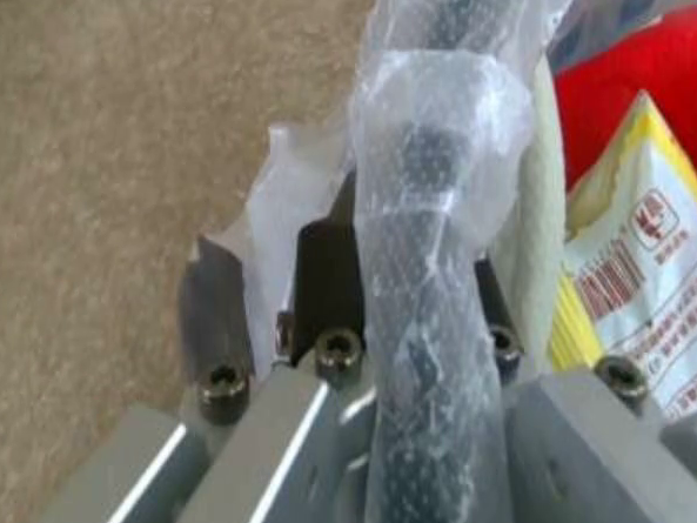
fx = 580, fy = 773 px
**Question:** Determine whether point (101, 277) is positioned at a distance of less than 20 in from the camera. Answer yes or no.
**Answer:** Yes.

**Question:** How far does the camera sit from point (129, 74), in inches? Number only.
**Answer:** 15.8

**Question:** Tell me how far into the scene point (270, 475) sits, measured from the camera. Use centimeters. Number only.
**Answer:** 7.2

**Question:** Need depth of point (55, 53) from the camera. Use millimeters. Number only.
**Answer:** 405

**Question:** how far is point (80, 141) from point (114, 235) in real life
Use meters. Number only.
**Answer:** 0.062

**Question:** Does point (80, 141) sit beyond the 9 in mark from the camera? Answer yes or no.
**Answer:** Yes.

